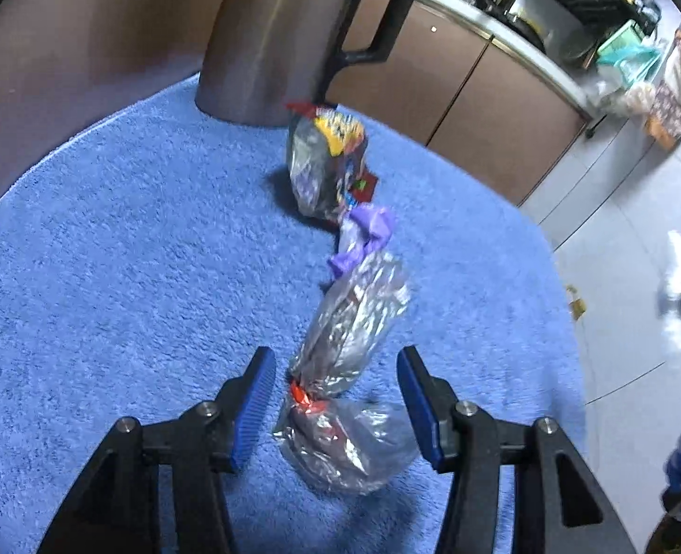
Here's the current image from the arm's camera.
Question: What's the z-distance of the crinkled silver wrapper seen at (x=355, y=318) from the camera (cm)?
Answer: 12.6

Question: The blue mat seen at (x=129, y=266) is how far from the camera (cm)?
Answer: 13.8

Question: what is distance of the purple scrap seen at (x=369, y=233) to the camera
Use cm.
Answer: 17.9

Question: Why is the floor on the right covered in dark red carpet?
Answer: The floor on the right isn't carpeted in dark red; it has pale, light-coloured tiles.

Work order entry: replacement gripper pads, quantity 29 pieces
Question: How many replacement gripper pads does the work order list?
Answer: The work order lists 29 pieces.

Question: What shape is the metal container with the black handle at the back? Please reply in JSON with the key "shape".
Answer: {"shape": "cylindrical"}

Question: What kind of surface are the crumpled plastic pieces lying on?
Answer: They are lying on a fuzzy blue fabric surface.

